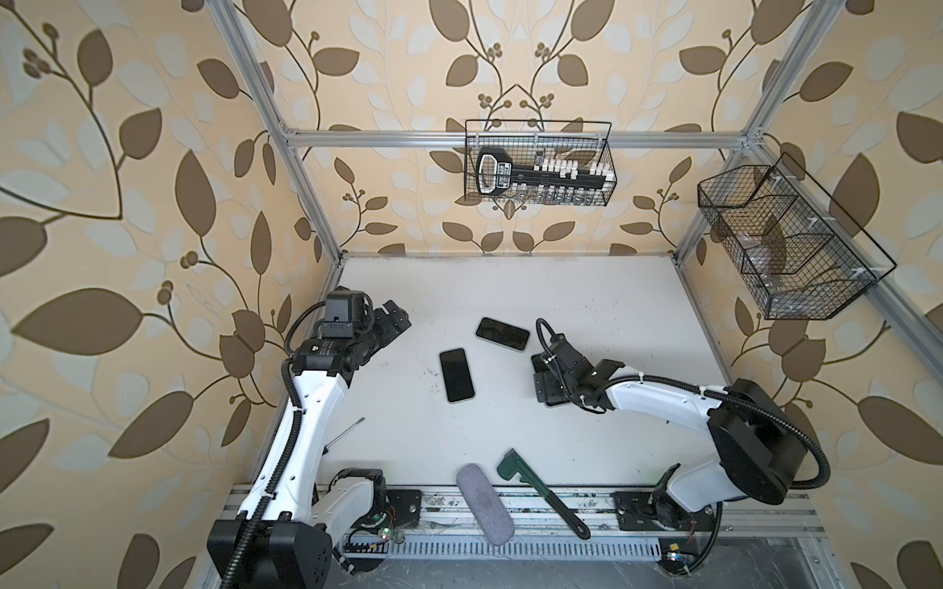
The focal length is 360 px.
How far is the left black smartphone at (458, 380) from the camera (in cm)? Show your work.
Edges: (453, 362), (462, 399)
Actual size ≈ 9.7 cm
Apparent size = √((462 - 453)² + (399 - 362)²) = 38 px
Distance from the camera = focal length · actual size / apparent size = 360 · 9.7 / 38 = 91.9 cm
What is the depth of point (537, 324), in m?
0.726
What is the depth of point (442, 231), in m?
1.194
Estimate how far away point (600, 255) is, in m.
1.255
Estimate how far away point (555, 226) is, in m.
1.172
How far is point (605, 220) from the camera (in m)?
1.159
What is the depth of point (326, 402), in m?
0.473
